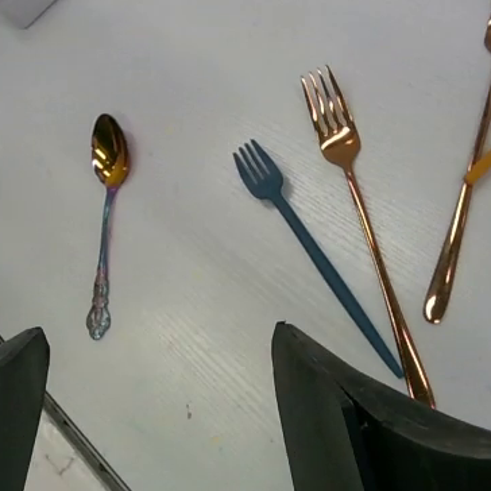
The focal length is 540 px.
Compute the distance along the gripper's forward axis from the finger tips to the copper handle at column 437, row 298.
approximately 91 millimetres
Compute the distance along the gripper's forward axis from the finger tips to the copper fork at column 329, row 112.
approximately 206 millimetres
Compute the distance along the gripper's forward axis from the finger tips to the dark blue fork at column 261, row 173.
approximately 183 millimetres
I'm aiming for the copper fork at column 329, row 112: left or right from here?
right
